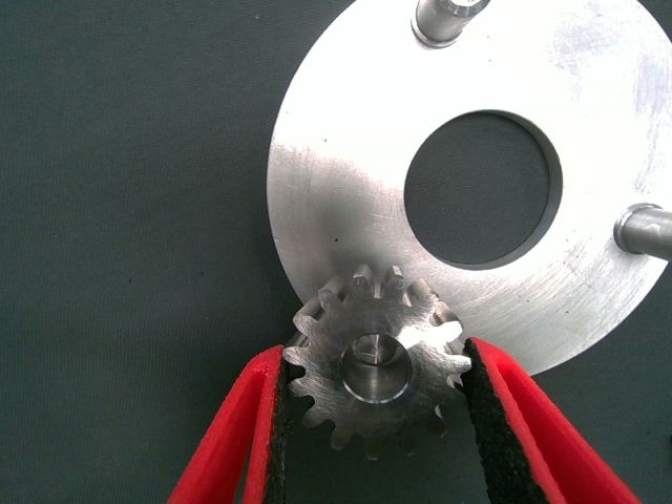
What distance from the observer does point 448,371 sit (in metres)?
0.09

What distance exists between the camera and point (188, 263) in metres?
0.14

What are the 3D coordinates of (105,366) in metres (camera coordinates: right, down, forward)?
(-0.087, 0.040, 0.150)

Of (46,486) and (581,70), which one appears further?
(46,486)

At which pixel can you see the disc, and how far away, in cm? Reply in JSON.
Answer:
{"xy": [336, 201], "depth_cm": 13.1}

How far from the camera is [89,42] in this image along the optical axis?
12.5 cm

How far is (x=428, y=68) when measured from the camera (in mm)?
121

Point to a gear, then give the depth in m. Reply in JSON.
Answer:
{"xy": [373, 370], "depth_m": 0.095}

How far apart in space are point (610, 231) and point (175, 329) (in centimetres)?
15.5

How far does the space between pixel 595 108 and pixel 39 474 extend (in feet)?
0.78

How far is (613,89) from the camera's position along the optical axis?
0.404ft

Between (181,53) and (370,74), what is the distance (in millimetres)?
60

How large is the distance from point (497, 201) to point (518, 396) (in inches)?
3.05

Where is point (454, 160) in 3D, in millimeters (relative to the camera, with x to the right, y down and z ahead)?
(38, -33, 134)

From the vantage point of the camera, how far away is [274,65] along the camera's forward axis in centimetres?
12.6

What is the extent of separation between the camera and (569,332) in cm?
14.2

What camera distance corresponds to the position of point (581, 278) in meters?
0.14
